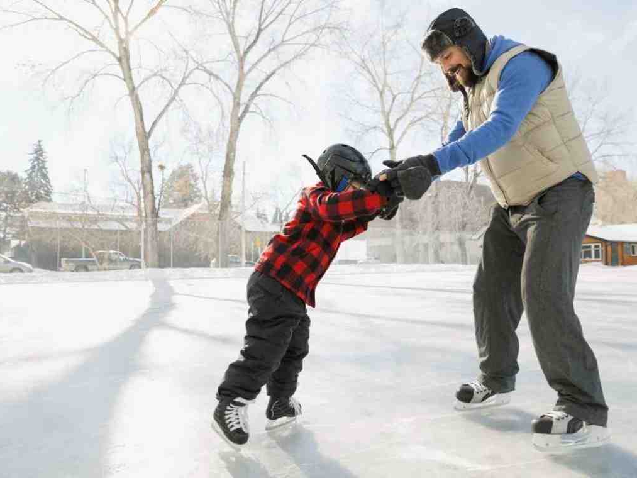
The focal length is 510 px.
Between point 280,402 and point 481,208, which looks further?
point 481,208

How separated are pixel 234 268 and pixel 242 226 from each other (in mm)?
2402

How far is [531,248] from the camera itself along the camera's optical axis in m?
1.67

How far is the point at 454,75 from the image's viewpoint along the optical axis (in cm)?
189

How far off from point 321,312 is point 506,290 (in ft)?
9.96

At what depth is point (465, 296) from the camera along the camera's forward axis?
21.7ft

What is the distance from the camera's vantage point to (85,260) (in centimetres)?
1510

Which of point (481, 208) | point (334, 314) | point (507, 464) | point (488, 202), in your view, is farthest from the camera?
point (488, 202)

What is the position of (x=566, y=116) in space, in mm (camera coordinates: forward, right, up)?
(1706, 844, 416)

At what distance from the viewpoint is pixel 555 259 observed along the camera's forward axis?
1.61m

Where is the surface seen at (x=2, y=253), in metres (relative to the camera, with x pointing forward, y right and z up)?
(13.14, -8.12, -0.36)

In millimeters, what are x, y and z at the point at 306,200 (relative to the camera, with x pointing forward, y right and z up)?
(1733, -41, 130)

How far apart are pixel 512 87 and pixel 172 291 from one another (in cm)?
717

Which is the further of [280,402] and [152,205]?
[152,205]

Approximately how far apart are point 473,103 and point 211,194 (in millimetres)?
33018

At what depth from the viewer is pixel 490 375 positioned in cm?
195

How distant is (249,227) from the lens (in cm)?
3179

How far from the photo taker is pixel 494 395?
1.95 m

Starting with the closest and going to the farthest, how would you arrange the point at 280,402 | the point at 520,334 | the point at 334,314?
1. the point at 280,402
2. the point at 520,334
3. the point at 334,314

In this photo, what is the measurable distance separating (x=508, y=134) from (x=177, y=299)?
18.1 ft

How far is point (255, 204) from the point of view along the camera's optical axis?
113ft

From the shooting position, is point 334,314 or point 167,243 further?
point 167,243

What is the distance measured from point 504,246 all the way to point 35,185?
53839 mm
